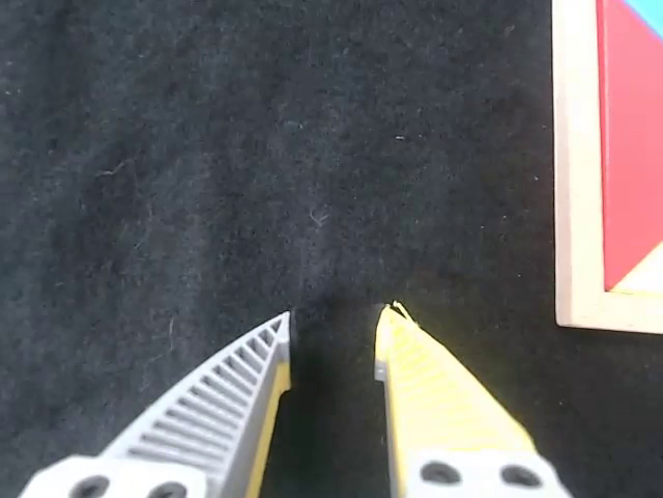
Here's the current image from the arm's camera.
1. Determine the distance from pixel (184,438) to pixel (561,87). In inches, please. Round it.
6
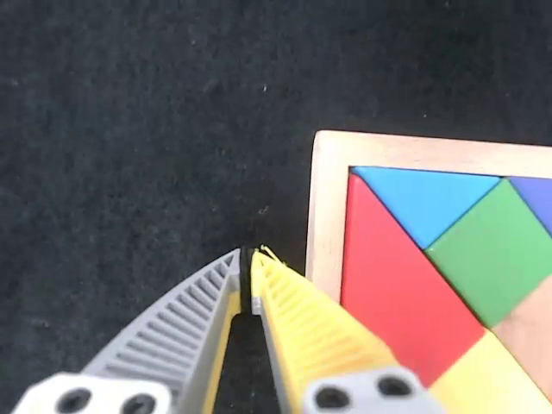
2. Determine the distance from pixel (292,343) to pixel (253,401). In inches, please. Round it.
2
